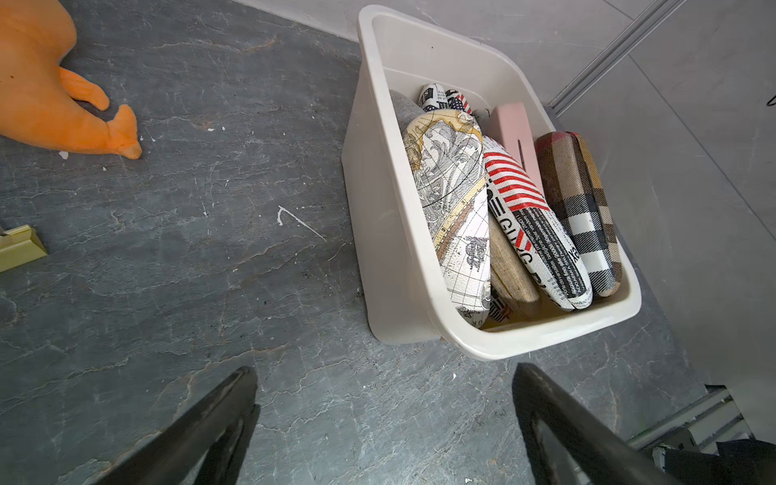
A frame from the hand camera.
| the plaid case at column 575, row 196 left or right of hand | right |
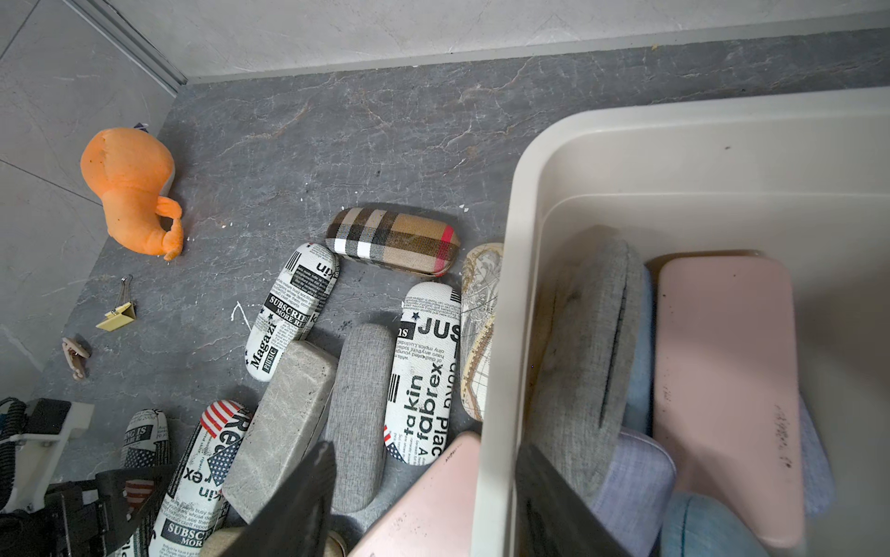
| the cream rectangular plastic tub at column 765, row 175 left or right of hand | right |
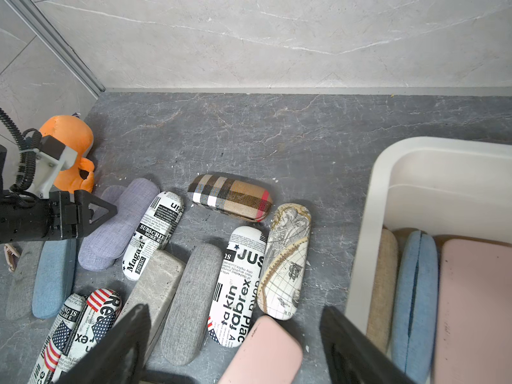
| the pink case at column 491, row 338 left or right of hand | right |
